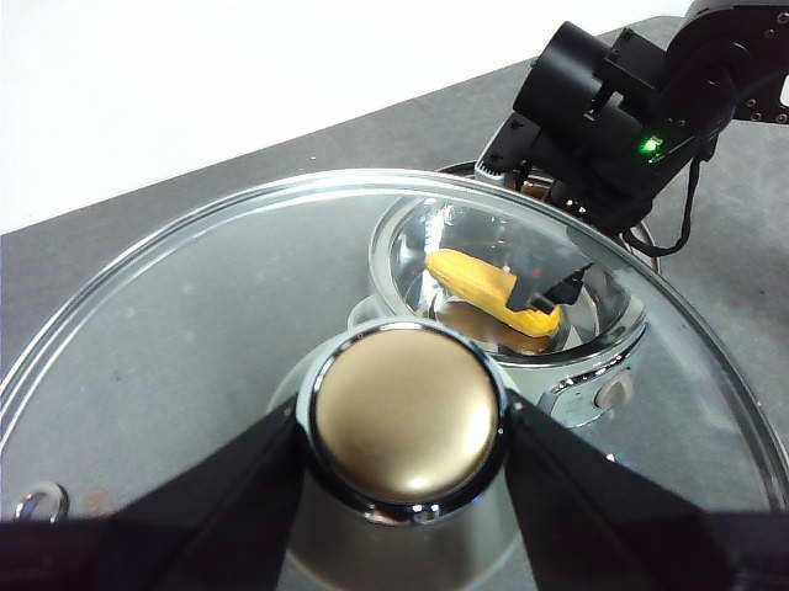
Not the length, the width: how wide is the round knob at pixel (407, 406)? 1.4 inches
The lid at pixel (168, 356) and the round knob at pixel (407, 406): which is further from the camera? the lid
Quick one: depth of the corn at pixel (472, 280)? 18.8 inches
